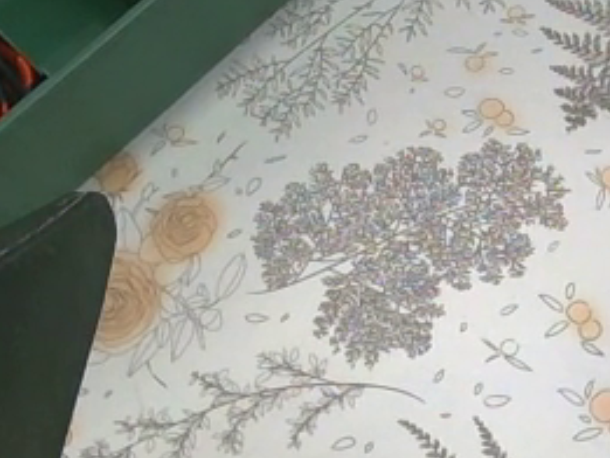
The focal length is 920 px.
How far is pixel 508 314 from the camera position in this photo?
0.365 m

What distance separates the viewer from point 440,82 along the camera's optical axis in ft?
1.322

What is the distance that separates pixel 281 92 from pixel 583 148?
0.442ft

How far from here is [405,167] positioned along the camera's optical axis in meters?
0.391

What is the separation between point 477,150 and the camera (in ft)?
1.280

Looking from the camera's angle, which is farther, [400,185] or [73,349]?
[400,185]

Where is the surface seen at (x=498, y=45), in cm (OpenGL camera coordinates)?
(8.9, 8.3, -40.7)

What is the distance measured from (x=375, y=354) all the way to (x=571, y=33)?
17.1 centimetres

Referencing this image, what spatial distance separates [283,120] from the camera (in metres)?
0.404

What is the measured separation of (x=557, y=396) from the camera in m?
0.352

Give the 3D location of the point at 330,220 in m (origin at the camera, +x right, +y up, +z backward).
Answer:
(0.011, 0.004, -0.385)

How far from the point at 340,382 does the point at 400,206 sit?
76mm

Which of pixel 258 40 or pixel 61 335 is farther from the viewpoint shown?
pixel 258 40

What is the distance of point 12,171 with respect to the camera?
0.348 metres

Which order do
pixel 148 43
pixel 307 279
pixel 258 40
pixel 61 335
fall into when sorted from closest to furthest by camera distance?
pixel 61 335 → pixel 148 43 → pixel 307 279 → pixel 258 40

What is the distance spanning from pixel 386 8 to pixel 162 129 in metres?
0.117

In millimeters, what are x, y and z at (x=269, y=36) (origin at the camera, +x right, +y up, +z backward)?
(-16, 89, -420)

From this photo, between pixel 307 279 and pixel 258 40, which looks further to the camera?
pixel 258 40

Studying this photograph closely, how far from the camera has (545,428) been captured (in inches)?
13.71

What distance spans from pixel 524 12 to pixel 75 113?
8.07 inches

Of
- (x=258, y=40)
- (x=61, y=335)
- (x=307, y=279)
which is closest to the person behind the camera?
(x=61, y=335)

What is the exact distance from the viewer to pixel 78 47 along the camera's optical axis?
0.423 meters

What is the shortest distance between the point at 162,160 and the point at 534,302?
0.550ft
